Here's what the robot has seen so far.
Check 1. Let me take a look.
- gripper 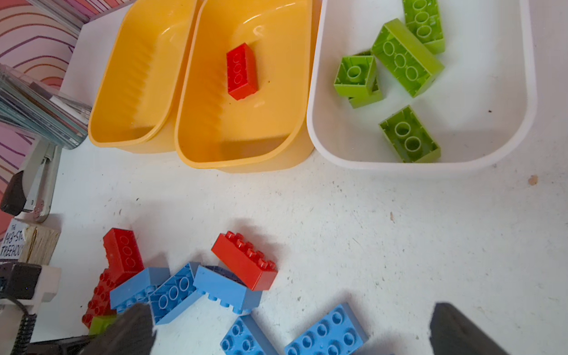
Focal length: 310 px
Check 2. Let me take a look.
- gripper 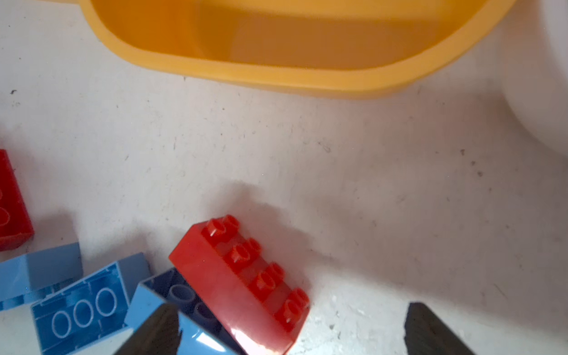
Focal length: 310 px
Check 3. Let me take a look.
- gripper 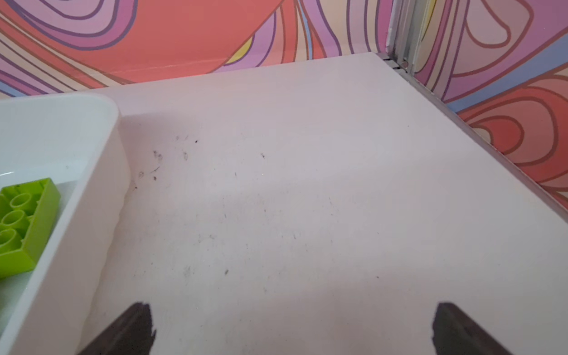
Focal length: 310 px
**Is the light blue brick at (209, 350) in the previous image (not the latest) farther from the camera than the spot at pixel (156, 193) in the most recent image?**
no

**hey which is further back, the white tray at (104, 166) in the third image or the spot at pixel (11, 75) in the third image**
spot at pixel (11, 75) in the third image

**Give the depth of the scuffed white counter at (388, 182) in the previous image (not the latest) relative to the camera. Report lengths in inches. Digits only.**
5.8

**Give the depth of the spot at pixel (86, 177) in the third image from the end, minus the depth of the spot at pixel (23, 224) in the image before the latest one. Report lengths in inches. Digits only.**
12.2

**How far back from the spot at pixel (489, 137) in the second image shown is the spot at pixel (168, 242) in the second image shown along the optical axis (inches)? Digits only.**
1.8

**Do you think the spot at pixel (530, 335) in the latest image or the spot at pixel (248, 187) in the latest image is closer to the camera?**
spot at pixel (530, 335) in the latest image

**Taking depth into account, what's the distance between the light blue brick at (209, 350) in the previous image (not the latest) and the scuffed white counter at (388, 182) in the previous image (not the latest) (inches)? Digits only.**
4.2

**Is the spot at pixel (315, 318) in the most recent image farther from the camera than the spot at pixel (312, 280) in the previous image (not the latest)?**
yes

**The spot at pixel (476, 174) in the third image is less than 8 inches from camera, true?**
no

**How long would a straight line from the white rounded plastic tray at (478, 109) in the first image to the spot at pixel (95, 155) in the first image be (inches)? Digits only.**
21.9

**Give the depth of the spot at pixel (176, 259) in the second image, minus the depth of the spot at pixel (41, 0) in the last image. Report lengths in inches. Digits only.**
-8.2

